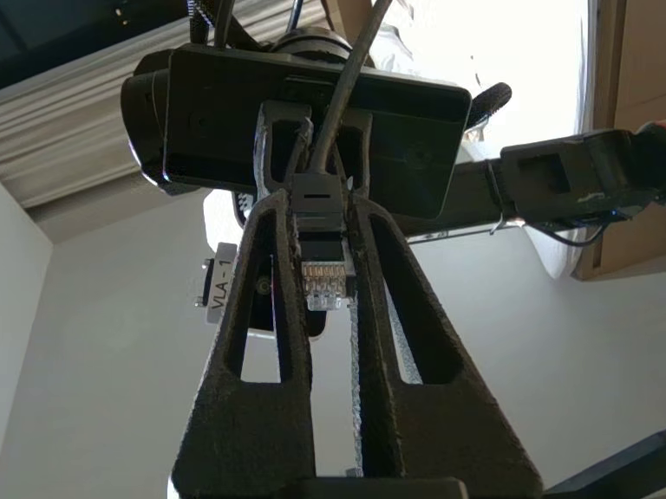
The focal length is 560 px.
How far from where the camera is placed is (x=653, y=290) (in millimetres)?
1861

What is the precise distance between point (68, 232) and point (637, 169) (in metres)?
3.24

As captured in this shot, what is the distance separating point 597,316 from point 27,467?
2244 mm

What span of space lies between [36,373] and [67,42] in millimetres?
1717

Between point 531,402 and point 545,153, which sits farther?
point 531,402

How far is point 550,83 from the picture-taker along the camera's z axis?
132.8cm

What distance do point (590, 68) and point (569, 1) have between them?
0.14 m

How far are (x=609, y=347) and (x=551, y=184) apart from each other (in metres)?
1.43

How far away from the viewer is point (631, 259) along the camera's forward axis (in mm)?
1900

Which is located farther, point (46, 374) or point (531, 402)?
point (46, 374)

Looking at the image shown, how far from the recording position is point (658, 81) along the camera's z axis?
1.22 m

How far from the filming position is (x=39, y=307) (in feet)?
9.38

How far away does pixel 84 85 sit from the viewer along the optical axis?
280.0 cm

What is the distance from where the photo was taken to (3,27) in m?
2.68

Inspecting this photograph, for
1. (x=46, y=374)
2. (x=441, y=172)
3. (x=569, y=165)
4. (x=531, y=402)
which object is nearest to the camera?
(x=441, y=172)

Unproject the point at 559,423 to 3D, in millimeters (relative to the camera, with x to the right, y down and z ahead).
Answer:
(647, 502, 1716)

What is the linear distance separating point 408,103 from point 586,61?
107.3cm

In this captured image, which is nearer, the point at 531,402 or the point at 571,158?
the point at 571,158

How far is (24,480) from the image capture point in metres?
2.20

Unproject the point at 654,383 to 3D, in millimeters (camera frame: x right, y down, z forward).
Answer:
(893, 375, 1687)

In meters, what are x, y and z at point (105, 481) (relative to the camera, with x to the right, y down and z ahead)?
(-0.889, 0.902, 2.113)

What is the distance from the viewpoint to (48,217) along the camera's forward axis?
3.17 meters

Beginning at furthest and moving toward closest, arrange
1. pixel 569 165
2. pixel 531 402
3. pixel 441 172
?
pixel 531 402
pixel 569 165
pixel 441 172
